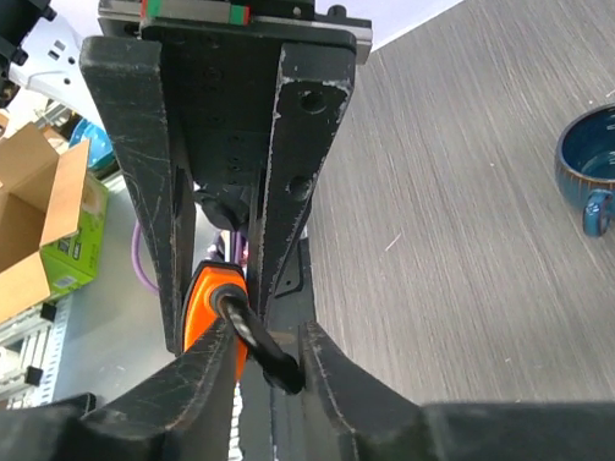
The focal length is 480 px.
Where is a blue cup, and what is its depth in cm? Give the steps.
Position in the image: (610, 149)
Edge pixels: (609, 105), (609, 224)
Apparent size = 224 - 105 = 119 px
True size: about 9.4 cm
Depth = focal length * true size / apparent size = 480 * 9.4 / 119 = 37.9 cm
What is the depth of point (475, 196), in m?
0.478
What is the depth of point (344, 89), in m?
0.130
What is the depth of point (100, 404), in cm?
66.2
